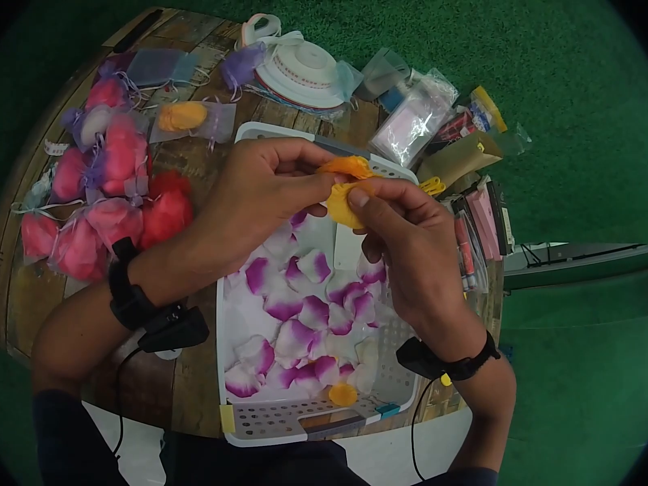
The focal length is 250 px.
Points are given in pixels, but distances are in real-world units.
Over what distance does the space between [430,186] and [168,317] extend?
341mm

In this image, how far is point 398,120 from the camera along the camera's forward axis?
1.383 ft

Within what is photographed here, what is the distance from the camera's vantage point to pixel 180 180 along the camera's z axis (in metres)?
0.245

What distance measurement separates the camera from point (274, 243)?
304 mm

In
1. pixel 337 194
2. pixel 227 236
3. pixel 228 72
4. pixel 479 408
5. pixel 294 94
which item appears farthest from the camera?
pixel 294 94

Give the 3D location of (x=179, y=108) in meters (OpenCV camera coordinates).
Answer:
(-0.190, -0.182, 0.256)

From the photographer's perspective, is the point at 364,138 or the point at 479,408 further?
the point at 364,138

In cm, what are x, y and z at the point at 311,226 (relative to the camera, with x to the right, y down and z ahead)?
(-1.7, -2.2, 33.8)

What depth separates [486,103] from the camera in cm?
40.6

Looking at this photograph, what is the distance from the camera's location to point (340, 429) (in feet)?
0.735

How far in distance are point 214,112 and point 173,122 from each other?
0.192ft

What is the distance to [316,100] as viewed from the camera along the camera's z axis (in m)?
0.384

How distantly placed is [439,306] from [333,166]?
0.445ft

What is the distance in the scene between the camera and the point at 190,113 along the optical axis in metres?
0.262

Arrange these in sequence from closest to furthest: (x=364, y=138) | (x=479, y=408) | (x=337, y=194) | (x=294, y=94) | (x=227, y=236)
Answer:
(x=227, y=236)
(x=337, y=194)
(x=479, y=408)
(x=294, y=94)
(x=364, y=138)

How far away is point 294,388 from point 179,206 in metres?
0.265

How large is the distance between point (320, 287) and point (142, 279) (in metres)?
0.226

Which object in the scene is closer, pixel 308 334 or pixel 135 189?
pixel 135 189

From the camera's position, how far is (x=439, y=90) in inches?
15.97

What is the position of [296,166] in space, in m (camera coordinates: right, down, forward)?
(-0.024, -0.067, 0.211)

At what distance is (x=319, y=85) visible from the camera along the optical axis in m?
0.377

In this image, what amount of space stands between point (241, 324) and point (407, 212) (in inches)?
8.53

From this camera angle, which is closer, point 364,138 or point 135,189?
point 135,189
